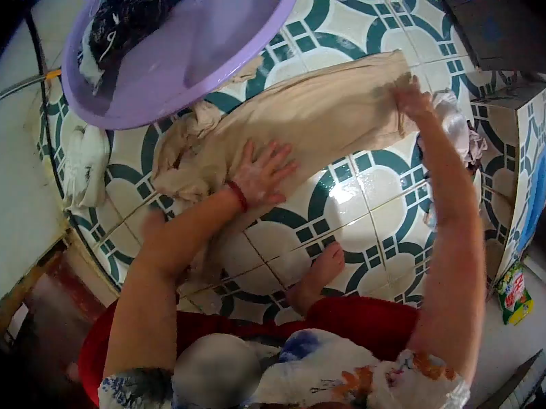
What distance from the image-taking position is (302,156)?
428 millimetres

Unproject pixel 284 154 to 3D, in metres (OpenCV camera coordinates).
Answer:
(0.022, -0.102, 0.417)

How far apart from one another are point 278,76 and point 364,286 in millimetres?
637

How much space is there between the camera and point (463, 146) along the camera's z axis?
337 millimetres

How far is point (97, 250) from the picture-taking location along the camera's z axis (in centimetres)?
49.9

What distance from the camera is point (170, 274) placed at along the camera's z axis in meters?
0.26

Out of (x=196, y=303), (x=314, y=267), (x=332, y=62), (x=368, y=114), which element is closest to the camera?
(x=332, y=62)

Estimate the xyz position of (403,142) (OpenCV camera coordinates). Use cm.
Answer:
(30.5, -14.6, 40.8)

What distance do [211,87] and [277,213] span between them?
1.025 feet

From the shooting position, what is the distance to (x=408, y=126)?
39.4 cm

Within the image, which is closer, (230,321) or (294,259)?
(230,321)

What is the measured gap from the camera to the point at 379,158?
433mm

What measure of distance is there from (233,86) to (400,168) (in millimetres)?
426

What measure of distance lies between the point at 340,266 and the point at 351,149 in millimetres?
298

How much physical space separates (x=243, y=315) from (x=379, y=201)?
1.765ft

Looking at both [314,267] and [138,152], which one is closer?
[138,152]

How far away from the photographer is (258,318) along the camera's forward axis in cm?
58.0

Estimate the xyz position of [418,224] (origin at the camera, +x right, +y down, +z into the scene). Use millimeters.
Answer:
(418, 58, 497)

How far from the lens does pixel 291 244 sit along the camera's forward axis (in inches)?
20.30

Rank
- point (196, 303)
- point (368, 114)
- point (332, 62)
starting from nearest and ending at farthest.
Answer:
1. point (332, 62)
2. point (368, 114)
3. point (196, 303)

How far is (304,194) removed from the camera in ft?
1.52

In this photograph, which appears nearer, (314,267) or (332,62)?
(332,62)

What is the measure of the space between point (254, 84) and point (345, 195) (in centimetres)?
31.9
